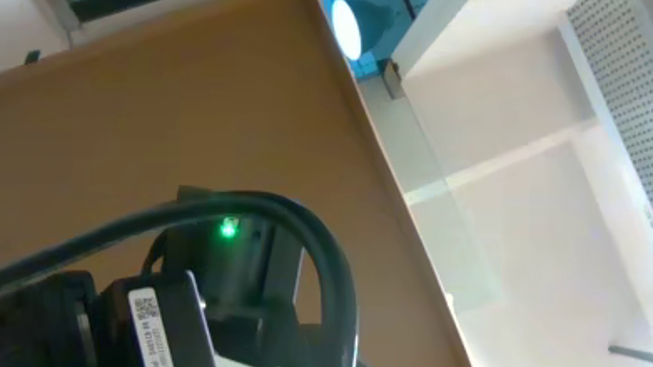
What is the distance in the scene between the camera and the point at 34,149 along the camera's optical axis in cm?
90.9

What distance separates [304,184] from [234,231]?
66.7 cm

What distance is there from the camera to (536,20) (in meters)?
1.973

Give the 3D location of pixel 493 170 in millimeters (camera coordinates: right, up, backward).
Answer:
(679, 49, -2191)

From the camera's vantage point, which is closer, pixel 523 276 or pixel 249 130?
pixel 249 130

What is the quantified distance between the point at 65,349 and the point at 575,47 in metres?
2.191

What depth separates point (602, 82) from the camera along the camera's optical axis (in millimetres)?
1974

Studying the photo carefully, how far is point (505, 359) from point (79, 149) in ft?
5.997

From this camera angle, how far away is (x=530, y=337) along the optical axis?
2159 mm

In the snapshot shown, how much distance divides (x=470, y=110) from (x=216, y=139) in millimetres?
1446

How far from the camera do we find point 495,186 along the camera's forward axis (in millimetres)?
2198

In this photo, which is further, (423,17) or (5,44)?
(423,17)

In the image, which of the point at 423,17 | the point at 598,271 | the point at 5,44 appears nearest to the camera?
the point at 5,44

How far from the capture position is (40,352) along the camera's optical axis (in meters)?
0.196

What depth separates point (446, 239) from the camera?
210.1 cm

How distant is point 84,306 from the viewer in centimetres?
21.8

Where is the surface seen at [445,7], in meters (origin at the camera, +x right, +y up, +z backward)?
(0.348, 0.513, -1.611)

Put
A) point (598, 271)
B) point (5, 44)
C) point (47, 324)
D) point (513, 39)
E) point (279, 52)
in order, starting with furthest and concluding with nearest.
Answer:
1. point (598, 271)
2. point (513, 39)
3. point (279, 52)
4. point (5, 44)
5. point (47, 324)

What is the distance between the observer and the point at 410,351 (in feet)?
2.978

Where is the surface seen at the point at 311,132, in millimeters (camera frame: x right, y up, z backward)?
(-25, 87, -953)

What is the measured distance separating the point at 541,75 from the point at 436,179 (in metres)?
0.630

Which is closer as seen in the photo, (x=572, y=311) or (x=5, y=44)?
(x=5, y=44)

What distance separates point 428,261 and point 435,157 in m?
1.231
